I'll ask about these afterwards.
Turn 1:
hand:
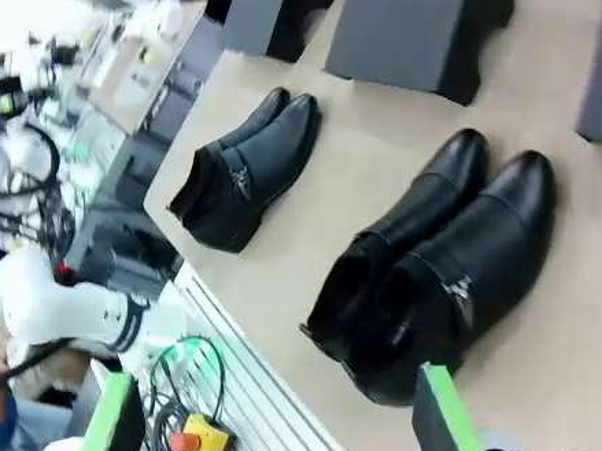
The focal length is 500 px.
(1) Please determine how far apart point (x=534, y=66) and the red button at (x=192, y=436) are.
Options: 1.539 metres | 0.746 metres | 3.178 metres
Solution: 0.746 metres
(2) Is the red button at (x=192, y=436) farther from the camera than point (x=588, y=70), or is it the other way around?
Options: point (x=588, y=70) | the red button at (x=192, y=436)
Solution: the red button at (x=192, y=436)
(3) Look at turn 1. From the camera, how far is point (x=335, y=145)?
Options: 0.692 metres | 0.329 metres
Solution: 0.692 metres
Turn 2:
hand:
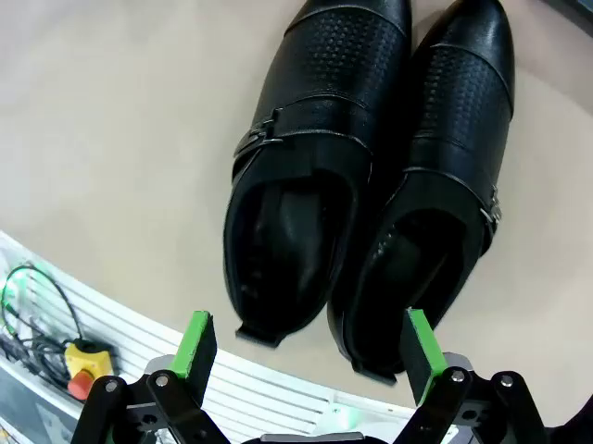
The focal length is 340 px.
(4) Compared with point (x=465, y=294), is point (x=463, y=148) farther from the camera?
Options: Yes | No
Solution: No
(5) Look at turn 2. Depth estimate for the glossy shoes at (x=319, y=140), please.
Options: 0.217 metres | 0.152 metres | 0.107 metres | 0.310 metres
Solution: 0.152 metres
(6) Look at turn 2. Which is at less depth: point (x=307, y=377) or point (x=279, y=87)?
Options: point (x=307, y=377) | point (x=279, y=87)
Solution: point (x=279, y=87)
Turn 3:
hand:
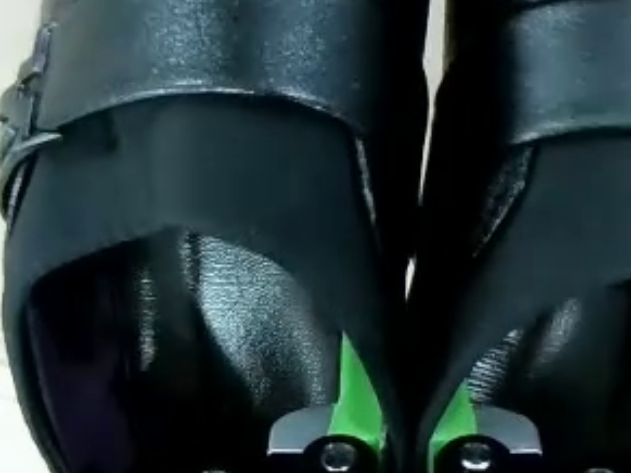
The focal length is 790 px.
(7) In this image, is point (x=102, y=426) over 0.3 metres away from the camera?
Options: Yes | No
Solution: No
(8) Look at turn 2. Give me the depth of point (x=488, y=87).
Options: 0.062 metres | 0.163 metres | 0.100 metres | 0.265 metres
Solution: 0.163 metres
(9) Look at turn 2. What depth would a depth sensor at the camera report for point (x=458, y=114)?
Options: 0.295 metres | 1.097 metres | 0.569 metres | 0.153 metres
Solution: 0.153 metres
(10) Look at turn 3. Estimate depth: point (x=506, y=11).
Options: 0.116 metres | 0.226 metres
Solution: 0.116 metres
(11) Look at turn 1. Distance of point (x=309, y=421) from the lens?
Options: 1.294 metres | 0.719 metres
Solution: 0.719 metres
